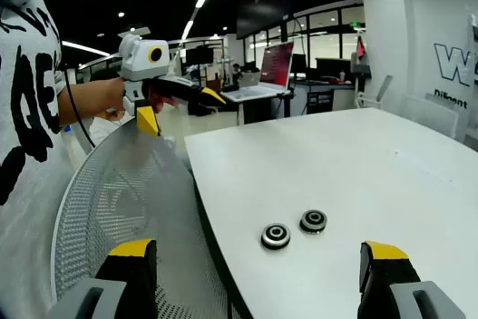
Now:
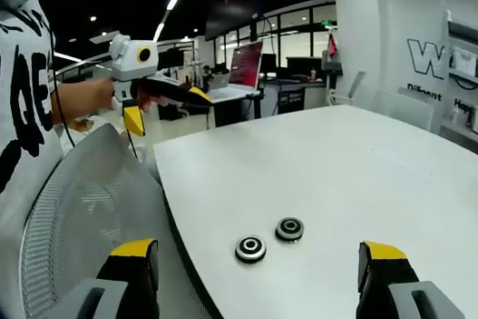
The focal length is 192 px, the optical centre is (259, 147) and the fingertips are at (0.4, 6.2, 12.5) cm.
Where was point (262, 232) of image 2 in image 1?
[287, 221]
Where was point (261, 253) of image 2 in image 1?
[285, 240]
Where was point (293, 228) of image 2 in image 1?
[317, 220]
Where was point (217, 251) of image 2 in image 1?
[243, 236]
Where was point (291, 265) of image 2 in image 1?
[314, 254]
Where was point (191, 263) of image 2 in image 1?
[218, 247]
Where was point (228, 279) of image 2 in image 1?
[252, 263]
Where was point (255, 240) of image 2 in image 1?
[280, 228]
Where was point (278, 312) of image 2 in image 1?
[300, 297]
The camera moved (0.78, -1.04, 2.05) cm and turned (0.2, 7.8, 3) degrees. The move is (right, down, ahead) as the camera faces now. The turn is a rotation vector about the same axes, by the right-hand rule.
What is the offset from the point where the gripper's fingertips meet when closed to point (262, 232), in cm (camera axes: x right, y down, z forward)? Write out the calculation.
In image 1: (287, 221)
Lens distortion: too large to triangulate
Depth ≈ 28.6 cm
Right of the camera ≈ 0.6 cm
Down from the camera ≈ 13.4 cm
From the fingertips = (right, down, depth) - fingertips = (0.6, 13.4, 28.6) - (0.4, 6.2, 12.5) = (0.2, 7.2, 16.1) cm
Between the fingers? no
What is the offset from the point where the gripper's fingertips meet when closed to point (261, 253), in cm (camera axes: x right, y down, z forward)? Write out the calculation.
In image 1: (285, 240)
Lens distortion: too large to triangulate
Depth ≈ 23.0 cm
Right of the camera ≈ 0.3 cm
Down from the camera ≈ 14.2 cm
From the fingertips = (right, down, depth) - fingertips = (0.3, 14.2, 23.0) - (0.4, 6.2, 12.5) = (-0.1, 8.0, 10.5) cm
Between the fingers? no
